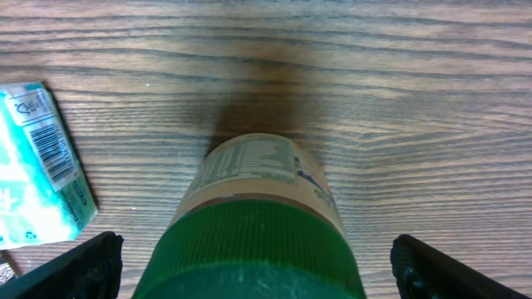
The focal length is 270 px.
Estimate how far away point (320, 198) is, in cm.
8.9
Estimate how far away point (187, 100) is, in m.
0.13
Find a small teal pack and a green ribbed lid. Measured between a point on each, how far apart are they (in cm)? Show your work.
Small teal pack: at (46, 203), depth: about 12.3 cm
Green ribbed lid: at (250, 248), depth: about 6.0 cm
Offset in the image plane: about 9.7 cm
Depth offset = 12.3 - 6.0 = 6.3 cm
Total distance = sqrt(offset in the image plane^2 + depth offset^2) = sqrt(9.7^2 + 6.3^2) = 11.6 cm
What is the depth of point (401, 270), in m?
0.09
